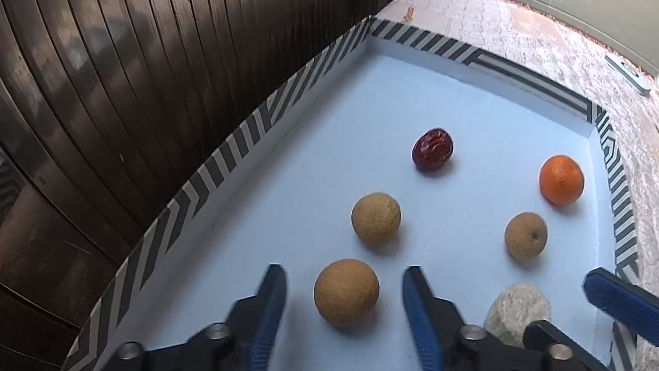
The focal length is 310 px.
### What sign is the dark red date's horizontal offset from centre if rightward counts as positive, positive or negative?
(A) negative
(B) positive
B

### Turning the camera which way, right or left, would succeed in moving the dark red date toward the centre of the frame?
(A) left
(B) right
B

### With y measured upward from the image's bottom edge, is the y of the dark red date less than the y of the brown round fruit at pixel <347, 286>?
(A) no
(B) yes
A

